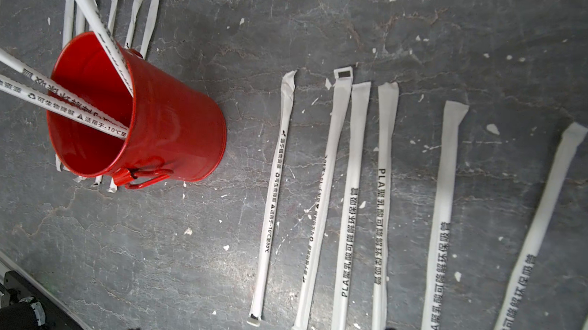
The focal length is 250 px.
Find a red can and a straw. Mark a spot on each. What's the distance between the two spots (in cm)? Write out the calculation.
Red can: at (174, 143), depth ≈ 19.7 cm
Straw: at (89, 119), depth ≈ 18.2 cm
Offset across the image ≈ 5.9 cm
Depth offset = 19.7 - 18.2 = 1.5 cm
Straight-line distance = sqrt(offset across the image^2 + depth offset^2) = sqrt(5.9^2 + 1.5^2) = 6.1 cm
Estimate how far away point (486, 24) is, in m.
0.18
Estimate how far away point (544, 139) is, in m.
0.17
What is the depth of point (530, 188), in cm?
17.3
